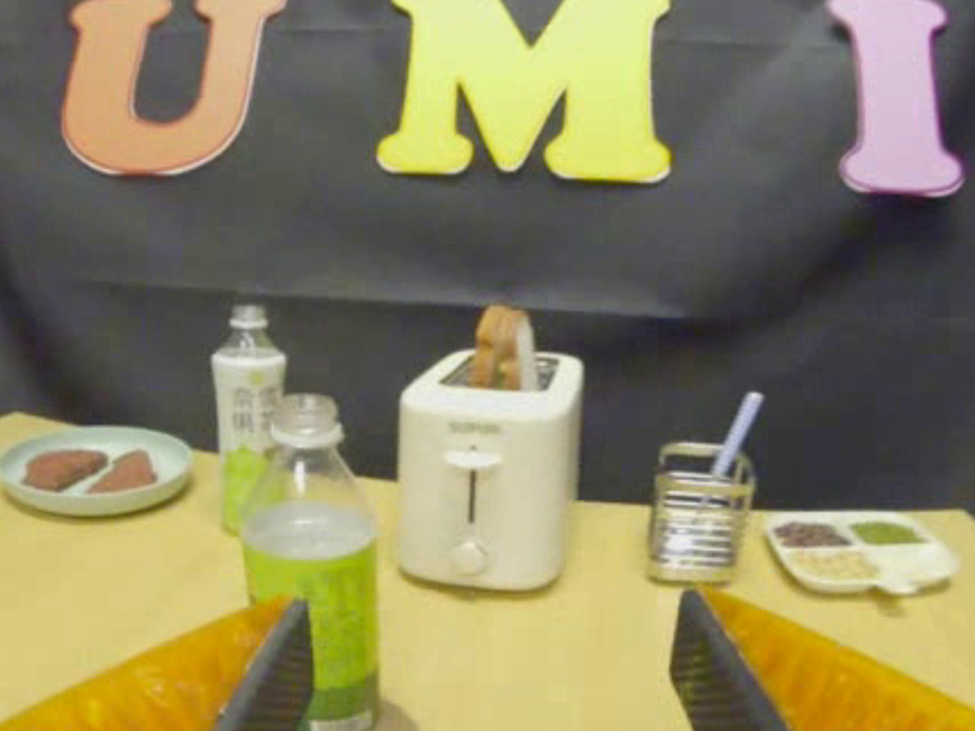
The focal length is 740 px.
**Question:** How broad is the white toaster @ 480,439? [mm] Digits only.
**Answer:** 130

